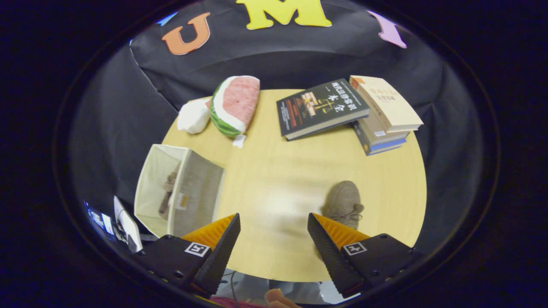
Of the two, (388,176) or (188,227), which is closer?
(188,227)

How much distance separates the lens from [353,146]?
1.208 feet

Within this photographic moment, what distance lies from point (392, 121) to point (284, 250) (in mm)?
464

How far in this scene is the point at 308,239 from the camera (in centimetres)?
27.3

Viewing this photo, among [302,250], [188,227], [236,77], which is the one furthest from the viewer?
[236,77]

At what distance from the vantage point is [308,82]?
0.57 m

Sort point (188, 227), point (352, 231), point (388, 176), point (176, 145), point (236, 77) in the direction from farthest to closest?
point (176, 145) → point (236, 77) → point (388, 176) → point (188, 227) → point (352, 231)

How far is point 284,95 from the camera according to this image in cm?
51.9

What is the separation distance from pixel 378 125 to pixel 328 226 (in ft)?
1.11

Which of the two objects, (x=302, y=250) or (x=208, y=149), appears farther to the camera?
(x=208, y=149)

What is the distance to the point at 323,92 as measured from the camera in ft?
1.20

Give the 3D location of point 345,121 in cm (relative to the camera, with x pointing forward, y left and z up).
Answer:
(33.6, -18.5, 11.0)

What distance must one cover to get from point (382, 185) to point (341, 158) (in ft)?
0.52

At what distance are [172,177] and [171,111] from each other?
2.600ft

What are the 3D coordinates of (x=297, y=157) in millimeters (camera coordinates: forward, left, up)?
(386, -56, -3)

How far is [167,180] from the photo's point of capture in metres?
0.35

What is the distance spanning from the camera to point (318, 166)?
363mm

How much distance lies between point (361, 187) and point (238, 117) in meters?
0.41

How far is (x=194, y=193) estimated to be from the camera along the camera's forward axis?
0.889 feet

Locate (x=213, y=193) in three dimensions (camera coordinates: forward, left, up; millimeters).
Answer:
(349, 182, -120)

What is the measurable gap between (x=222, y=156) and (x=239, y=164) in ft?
0.24

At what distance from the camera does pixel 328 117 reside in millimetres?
333

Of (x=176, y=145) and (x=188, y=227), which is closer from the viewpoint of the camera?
(x=188, y=227)
